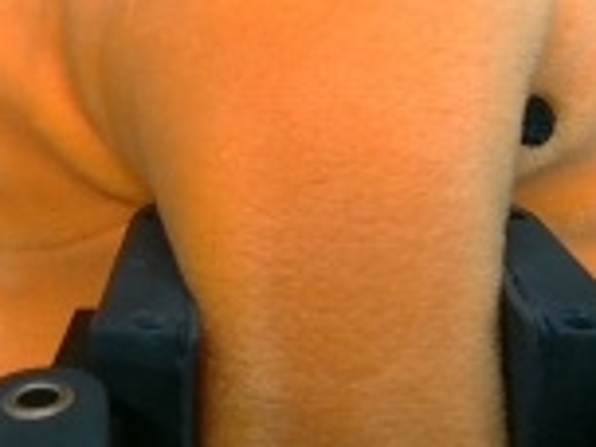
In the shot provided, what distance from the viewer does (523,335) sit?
0.253ft

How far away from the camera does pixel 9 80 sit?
10.1cm

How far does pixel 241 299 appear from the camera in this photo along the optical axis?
0.079 metres

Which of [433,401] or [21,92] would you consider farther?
[21,92]

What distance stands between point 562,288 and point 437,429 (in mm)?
18

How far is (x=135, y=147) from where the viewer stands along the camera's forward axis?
0.091m

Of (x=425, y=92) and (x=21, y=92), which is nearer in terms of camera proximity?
(x=425, y=92)

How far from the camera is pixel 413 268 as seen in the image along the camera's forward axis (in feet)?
0.257

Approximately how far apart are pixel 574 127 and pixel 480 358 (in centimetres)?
3.2

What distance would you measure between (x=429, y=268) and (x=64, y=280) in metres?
0.058

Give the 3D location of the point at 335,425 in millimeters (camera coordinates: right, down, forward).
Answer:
(3, 18, 79)

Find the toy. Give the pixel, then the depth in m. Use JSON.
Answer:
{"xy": [307, 170], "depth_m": 0.078}

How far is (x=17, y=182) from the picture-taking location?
11.1 centimetres

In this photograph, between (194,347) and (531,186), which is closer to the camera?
(194,347)

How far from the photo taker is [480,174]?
0.080 m

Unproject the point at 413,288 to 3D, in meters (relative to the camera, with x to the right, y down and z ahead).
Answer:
(0.010, 0.006, 0.078)

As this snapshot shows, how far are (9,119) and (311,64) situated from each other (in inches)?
1.80

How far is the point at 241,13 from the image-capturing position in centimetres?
8.1
